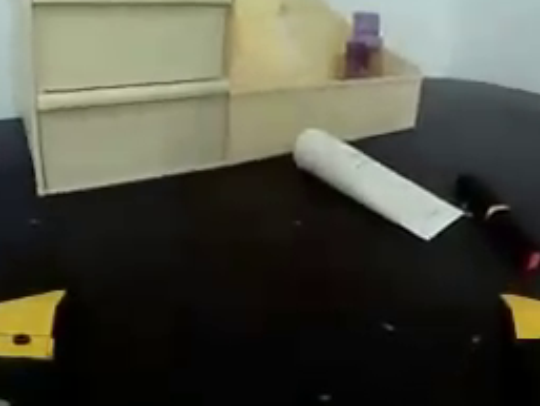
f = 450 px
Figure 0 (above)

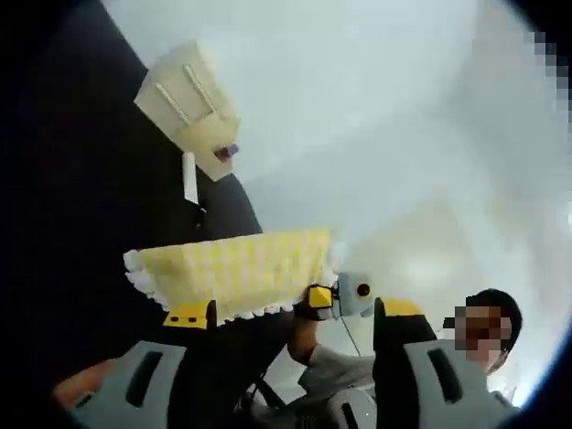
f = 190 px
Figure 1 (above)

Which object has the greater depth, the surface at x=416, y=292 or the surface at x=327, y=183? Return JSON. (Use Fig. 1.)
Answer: {"estimate": "surface at x=327, y=183"}
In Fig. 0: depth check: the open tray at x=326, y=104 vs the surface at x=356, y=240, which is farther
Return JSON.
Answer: {"estimate": "open tray at x=326, y=104"}
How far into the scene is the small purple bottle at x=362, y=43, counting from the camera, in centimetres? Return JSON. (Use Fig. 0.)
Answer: {"estimate_cm": 38.9}
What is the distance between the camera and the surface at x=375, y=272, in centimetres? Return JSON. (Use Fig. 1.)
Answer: {"estimate_cm": 71.3}
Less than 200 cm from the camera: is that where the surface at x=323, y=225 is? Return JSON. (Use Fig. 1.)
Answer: {"estimate": true}
